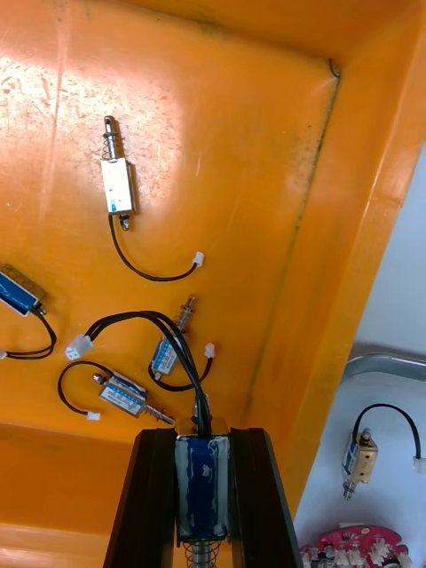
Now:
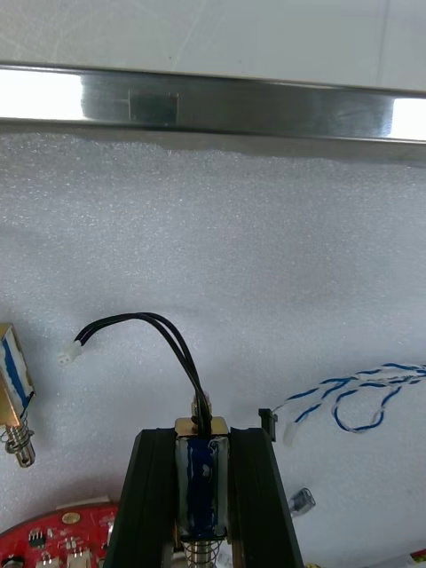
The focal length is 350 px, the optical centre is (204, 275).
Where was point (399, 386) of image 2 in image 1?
out of view
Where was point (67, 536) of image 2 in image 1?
[356, 540]
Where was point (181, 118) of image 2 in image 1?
out of view
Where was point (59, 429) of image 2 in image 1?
[358, 484]
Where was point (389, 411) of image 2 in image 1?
out of view
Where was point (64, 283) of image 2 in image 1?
[392, 420]
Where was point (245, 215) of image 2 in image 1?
out of view
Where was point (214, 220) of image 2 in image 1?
out of view
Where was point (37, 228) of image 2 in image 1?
[392, 397]
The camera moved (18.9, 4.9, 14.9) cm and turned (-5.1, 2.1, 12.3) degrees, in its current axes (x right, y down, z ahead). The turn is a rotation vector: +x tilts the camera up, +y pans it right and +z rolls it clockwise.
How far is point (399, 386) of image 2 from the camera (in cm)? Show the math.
Match in image 1: out of view, so can't triangulate
Estimated depth ≈ 14.6 cm
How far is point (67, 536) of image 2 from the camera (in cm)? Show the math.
Match in image 1: (356, 540)
Lens distortion: too large to triangulate
Estimated depth ≈ 12.6 cm
